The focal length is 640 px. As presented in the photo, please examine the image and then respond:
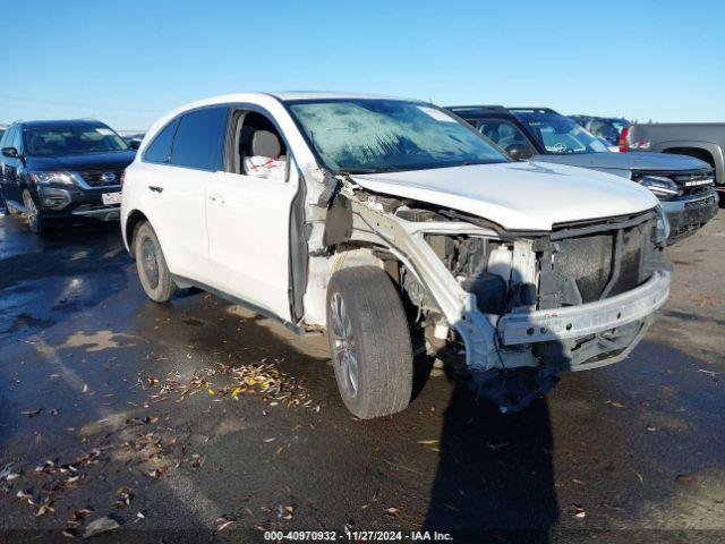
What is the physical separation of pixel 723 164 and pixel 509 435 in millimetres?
9575

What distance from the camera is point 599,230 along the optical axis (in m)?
3.26

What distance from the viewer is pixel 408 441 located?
11.5 feet

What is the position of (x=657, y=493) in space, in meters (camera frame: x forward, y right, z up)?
(2.98, 1.38, -1.04)

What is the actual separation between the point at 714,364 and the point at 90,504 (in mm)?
4070

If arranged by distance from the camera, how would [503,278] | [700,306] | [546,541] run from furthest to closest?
[700,306], [503,278], [546,541]

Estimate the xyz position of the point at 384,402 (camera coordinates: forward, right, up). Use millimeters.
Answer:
(3471, 120, -713)

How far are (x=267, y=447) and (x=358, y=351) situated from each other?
0.73 metres

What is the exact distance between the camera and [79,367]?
4.77 meters

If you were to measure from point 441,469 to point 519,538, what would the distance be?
0.62 metres

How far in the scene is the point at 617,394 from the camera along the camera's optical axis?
4039 mm

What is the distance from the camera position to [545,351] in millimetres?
3135

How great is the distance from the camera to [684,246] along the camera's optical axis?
868 centimetres

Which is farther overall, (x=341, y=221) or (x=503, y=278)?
(x=341, y=221)

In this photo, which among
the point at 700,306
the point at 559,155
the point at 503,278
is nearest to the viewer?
the point at 503,278

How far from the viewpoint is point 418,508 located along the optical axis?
291cm

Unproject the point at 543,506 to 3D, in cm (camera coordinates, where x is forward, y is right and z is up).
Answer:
(290, 82, -106)

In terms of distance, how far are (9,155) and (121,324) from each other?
6765 millimetres

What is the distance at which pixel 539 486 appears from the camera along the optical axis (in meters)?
3.05

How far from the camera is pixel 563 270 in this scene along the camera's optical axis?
328 centimetres

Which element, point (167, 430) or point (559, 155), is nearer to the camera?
point (167, 430)

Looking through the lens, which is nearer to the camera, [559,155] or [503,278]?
[503,278]

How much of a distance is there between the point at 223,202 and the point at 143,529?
246cm
